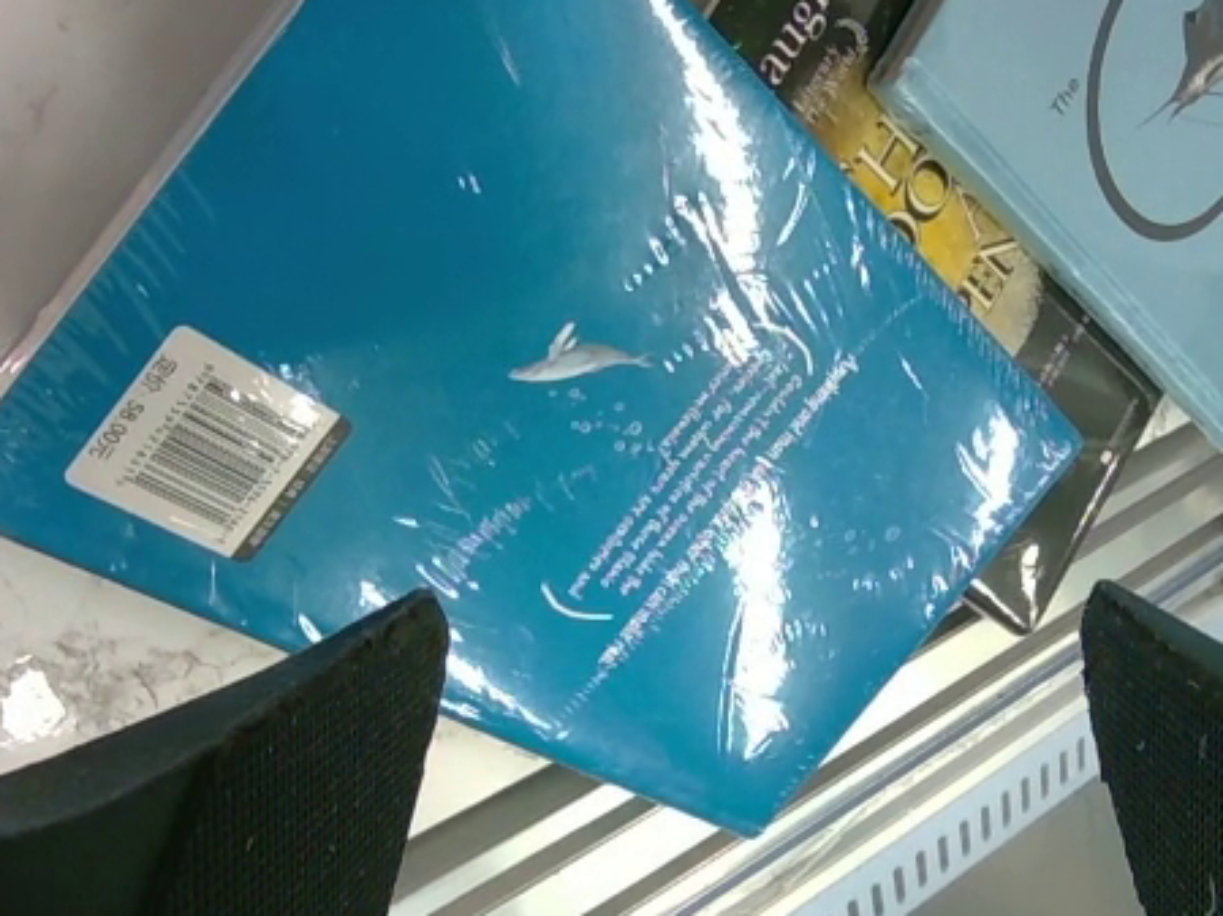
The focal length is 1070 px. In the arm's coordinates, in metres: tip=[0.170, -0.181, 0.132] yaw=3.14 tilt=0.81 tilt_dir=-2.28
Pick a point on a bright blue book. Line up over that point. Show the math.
Bright blue book: pixel (495, 308)
Going straight down, the gripper lands at: (517, 462)
Offset right in the picture ≈ -0.004 m
Offset up in the picture ≈ 0.032 m
Picture right, in the arm's axes = (cos(yaw), sin(yaw)) = (cos(3.14), sin(3.14)) = (-1.000, 0.002)
Picture up, in the arm's axes = (-sin(yaw), cos(yaw)) = (-0.002, -1.000)
Move = offset right × picture right + offset up × picture up = -0.004 × (-1.000, 0.002) + 0.032 × (-0.002, -1.000) = (0.004, -0.032) m
Target = tip + move = (0.170, -0.181) + (0.004, -0.032) = (0.174, -0.213) m
Distance to move = √(0.004² + (-0.032)²) = 0.032 m
Already lined up (within 0.02 m)? 0.032 ≥ 0.02, so no
